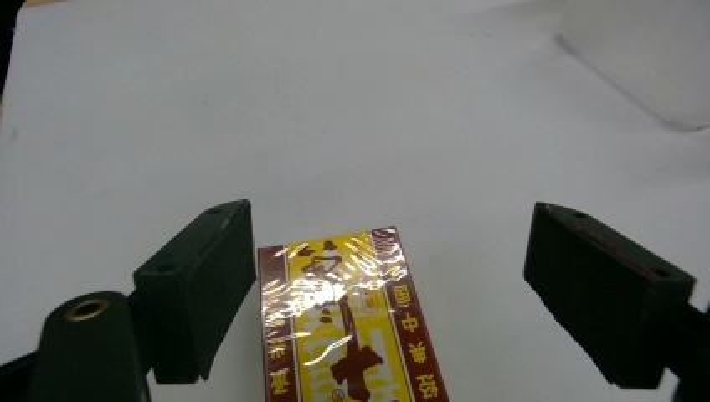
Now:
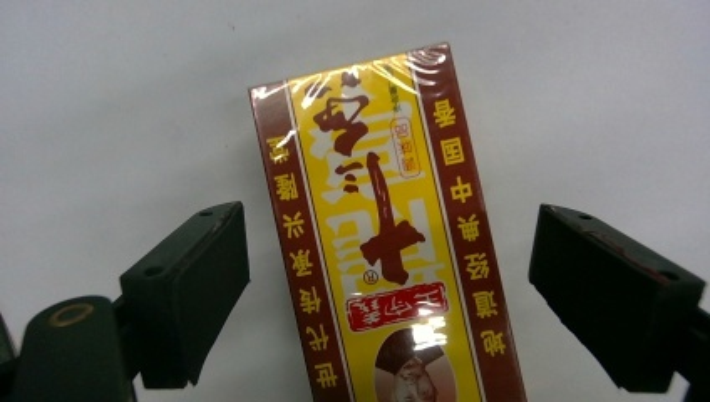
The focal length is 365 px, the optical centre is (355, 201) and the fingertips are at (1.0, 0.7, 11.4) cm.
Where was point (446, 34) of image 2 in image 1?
[393, 223]
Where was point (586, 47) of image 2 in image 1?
[493, 239]
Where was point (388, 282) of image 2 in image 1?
[353, 400]
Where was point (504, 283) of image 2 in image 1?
out of view
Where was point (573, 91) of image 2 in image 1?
[490, 266]
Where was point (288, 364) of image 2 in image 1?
out of view
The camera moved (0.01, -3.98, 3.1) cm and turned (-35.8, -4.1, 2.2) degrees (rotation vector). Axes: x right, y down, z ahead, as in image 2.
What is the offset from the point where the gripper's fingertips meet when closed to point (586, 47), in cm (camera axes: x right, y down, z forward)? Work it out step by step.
Same point in image 1: (493, 239)
Lens distortion: small
With the camera's turn undone = (493, 239) rotated by (35.8, 4.1, -2.2) degrees = (545, -19)
Shift in y = -19 - 47 = -66 px
Pixels from centre = -19 - 201 = -220 px
Depth = (focal length * move down - pixels from centre * move ahead) / shift = (365 * (-3.98) - (-220) * 3.1) / (-66) = (-1452.7 - (-682)) / (-66) = -770.7 / (-66) = 11.7 cm
Right of the camera: about 7.6 cm
Down from the camera: about -4.9 cm
Offset = (right, down, depth) - fingertips = (7.6, -4.9, 11.7) - (1.0, 0.7, 11.4) = (6.6, -5.6, 0.3) cm
Between the fingers? no
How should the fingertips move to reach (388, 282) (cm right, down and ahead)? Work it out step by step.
Same point in image 1: (353, 400)
Lens distortion: small
With the camera's turn undone = (353, 400) rotated by (35.8, 4.1, -2.2) degrees = (381, 154)
Shift in y = 154 - 282 = -128 px
Pixels from centre = 154 - 201 = -47 px
Depth = (focal length * move down - pixels from centre * move ahead) / shift = (365 * (-3.98) - (-47) * 3.1) / (-128) = (-1452.7 - (-145.7)) / (-128) = -1307 / (-128) = 10.2 cm
Right of the camera = (x - centre x) * depth / focal length = (388 - 355) * 10.2 / 365 = 0.9 cm
Down from the camera = (y - centre y) * depth / focal length = (282 - 201) * 10.2 / 365 = 2.3 cm
Offset = (right, down, depth) - fingertips = (0.9, 2.3, 10.2) - (1.0, 0.7, 11.4) = (-0.1, 1.6, -1.2) cm
Between the fingers? maybe
